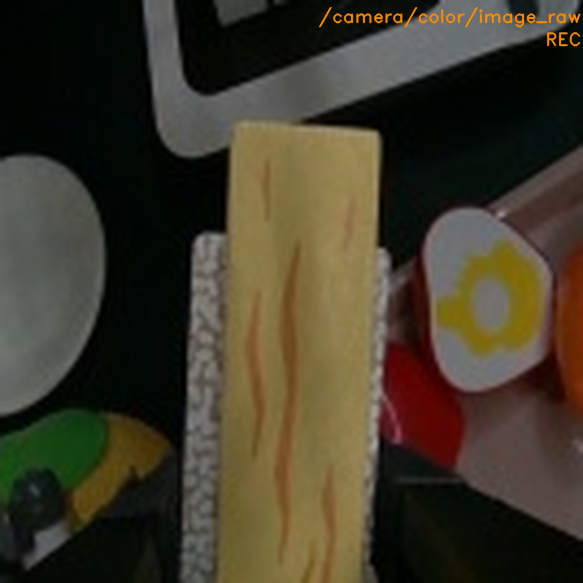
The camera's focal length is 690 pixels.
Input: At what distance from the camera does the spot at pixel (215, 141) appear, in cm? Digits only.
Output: 28.6
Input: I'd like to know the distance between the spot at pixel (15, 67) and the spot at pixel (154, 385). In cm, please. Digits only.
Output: 16.2
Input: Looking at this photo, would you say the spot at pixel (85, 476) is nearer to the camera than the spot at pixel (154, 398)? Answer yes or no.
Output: Yes
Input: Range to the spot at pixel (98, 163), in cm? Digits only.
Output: 33.3
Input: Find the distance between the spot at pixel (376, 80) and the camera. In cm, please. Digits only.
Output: 28.4
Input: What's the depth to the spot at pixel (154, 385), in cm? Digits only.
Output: 29.3
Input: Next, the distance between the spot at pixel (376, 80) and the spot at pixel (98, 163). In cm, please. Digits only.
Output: 13.8
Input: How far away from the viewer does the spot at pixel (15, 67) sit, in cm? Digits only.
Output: 36.2
